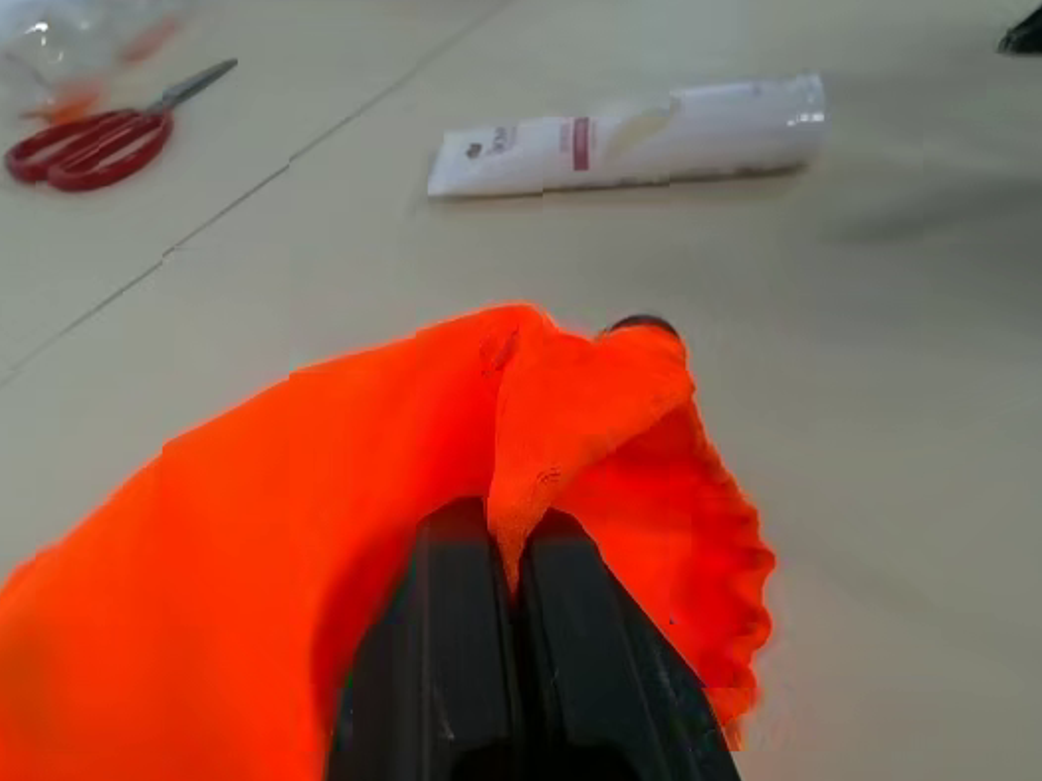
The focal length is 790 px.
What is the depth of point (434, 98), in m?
0.421
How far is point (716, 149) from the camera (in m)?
0.307
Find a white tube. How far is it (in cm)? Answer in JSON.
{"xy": [739, 127], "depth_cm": 30.4}
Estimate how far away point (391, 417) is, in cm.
11.7
